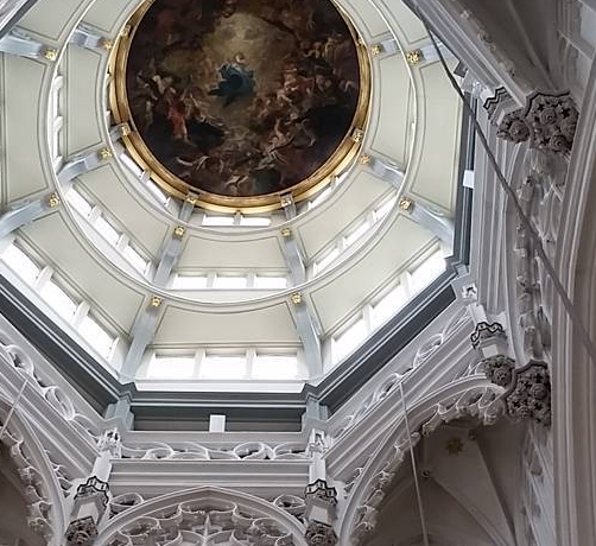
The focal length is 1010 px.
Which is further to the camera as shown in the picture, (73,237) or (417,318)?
(73,237)

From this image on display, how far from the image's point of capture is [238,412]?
47.5 ft

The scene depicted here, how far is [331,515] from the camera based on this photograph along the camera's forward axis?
1133 centimetres

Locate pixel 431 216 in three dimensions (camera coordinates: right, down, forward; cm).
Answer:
(214, -88, 1669)

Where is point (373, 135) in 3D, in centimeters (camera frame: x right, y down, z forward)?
(136, -249, 1910)

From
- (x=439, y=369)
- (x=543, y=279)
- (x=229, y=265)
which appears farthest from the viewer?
(x=229, y=265)

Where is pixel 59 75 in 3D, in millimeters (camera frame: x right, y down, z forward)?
(-4247, -3494, 18162)

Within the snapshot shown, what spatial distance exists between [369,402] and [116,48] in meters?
9.51

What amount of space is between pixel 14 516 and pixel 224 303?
22.3 feet

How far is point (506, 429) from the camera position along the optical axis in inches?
461

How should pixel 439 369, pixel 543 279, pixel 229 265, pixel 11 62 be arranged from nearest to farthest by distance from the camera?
pixel 543 279 → pixel 439 369 → pixel 11 62 → pixel 229 265

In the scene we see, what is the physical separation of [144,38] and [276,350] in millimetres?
6467

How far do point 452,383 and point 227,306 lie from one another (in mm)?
7009

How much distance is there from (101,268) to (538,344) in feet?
30.5

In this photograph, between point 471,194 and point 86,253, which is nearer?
point 471,194

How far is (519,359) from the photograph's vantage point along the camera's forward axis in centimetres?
1073

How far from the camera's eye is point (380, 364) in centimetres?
1422

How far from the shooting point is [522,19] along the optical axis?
10.3 meters

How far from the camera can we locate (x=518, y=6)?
10.4m

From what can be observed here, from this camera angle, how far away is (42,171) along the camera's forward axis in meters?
17.1

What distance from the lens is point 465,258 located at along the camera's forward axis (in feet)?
45.4

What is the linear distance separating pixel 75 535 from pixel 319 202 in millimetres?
10259
